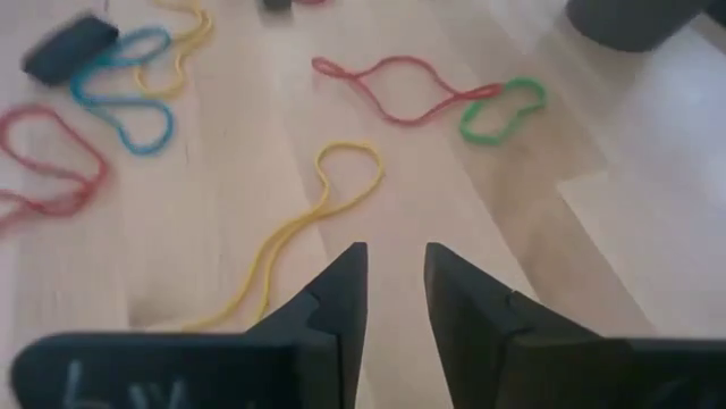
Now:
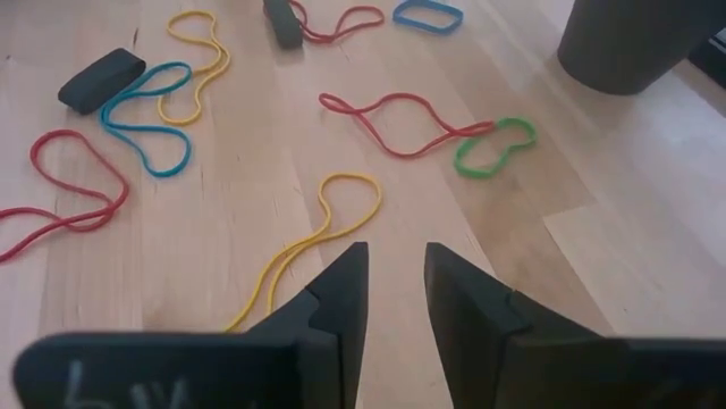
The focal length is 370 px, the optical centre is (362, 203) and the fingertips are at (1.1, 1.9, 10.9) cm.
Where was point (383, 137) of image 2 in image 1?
[383, 102]
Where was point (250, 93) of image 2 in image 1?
[235, 60]
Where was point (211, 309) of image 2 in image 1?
[203, 294]
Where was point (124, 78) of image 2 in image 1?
[95, 48]
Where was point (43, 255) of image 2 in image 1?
[15, 241]
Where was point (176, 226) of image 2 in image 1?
[160, 206]
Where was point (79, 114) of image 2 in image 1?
[48, 86]
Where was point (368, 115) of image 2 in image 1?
[365, 79]
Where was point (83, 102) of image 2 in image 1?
[52, 74]
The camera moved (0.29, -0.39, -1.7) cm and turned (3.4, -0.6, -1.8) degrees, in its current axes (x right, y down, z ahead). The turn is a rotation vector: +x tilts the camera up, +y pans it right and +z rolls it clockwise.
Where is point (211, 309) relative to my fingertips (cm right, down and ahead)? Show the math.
Match in image 1: (203, 294)
Lens distortion: small
Without the rotation = (203, 294) rotated by (-3.4, 0.6, 1.8) degrees = (202, 312)
Shift in x = 202 - 211 = -9 px, too small to triangulate
Depth ≈ 18.8 cm
Right of the camera = (x - centre x) × depth / focal length = (211 - 362) × 18.8 / 370 = -7.7 cm
Down from the camera = (y - centre y) × depth / focal length = (309 - 203) × 18.8 / 370 = 5.4 cm
From the fingertips = (right, down, depth) - fingertips = (-7.7, 5.4, 18.8) - (1.1, 1.9, 10.9) = (-8.8, 3.5, 7.9) cm
Between the fingers? no
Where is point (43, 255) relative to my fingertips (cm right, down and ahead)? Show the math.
Match in image 1: (15, 241)
Lens distortion: small
Without the rotation = (15, 241) rotated by (-3.4, 0.6, 1.8) degrees = (18, 252)
Shift in x = 18 - 43 = -25 px
Pixels from centre = 18 - 362 = -344 px
Depth = (focal length × move right - pixels from centre × move ahead) / shift = (370 × 0.29 - (-344) × (-1.7)) / (-25) = (107.3 - 584.8) / (-25) = -477.5 / (-25) = 19.1 cm
Right of the camera ≈ -16.7 cm
Down from the camera ≈ 2.7 cm
From the fingertips = (right, down, depth) - fingertips = (-16.7, 2.7, 19.1) - (1.1, 1.9, 10.9) = (-17.8, 0.8, 8.2) cm
Between the fingers? no
